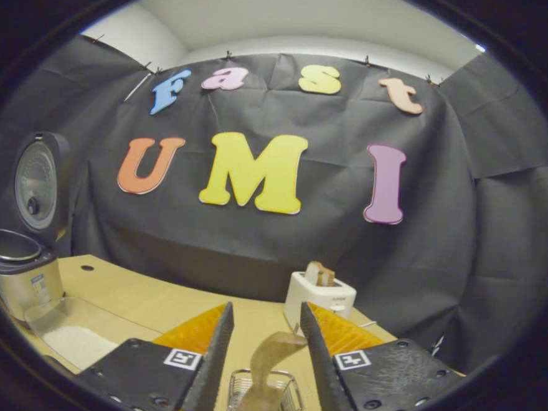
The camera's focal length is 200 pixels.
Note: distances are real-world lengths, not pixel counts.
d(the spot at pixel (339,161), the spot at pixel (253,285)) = 57.3 cm
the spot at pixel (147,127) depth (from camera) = 76.7 cm
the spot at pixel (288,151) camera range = 69.6 cm
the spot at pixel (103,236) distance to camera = 61.3 cm
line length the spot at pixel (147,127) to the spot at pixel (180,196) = 50.5 cm
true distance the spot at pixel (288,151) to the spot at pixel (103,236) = 86.8 cm
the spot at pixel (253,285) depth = 61.5 cm
